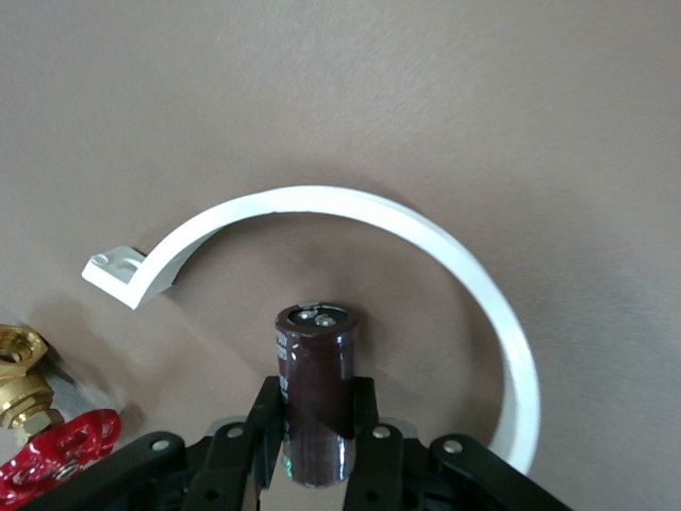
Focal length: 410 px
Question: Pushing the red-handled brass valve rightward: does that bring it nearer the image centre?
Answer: yes

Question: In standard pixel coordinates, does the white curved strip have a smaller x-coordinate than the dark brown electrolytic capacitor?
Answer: no

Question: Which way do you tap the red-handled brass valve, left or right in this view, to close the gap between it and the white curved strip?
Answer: right

